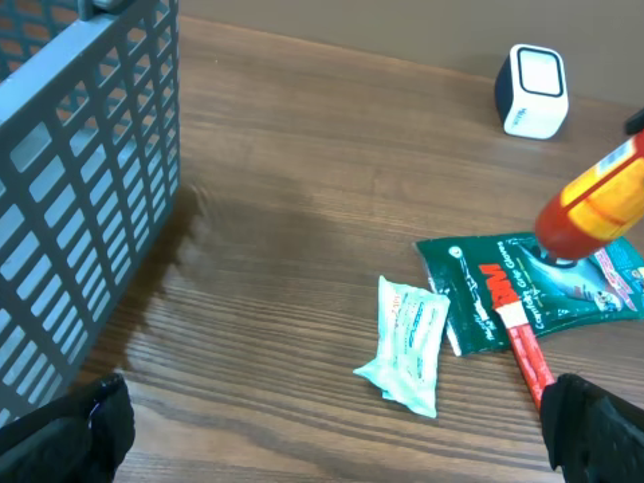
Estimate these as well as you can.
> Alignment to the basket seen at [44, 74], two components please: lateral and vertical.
left 13.0 cm and up 5.5 cm
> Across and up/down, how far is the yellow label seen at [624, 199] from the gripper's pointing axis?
right 21.1 cm and down 4.1 cm
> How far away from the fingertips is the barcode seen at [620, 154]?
32.4 cm
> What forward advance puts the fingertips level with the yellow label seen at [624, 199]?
23.6 cm
